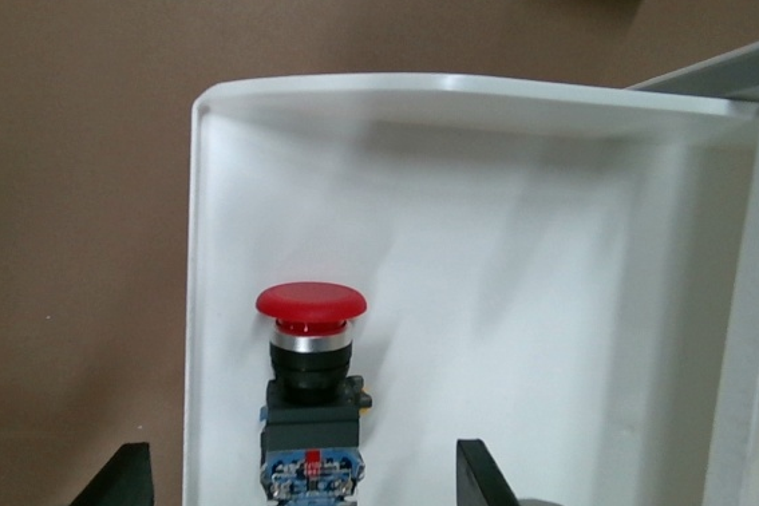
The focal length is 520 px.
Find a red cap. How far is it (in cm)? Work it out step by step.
Pixel: (303, 307)
Edge pixels: (257, 309), (366, 309)
Apparent size = 366 - 257 = 109 px
Physical size ≈ 4.1 cm
Depth = focal length * physical size / apparent size = 520 * 4.1 / 109 = 19.6 cm
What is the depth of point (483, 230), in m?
0.211
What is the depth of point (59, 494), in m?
0.348
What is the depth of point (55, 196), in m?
0.321
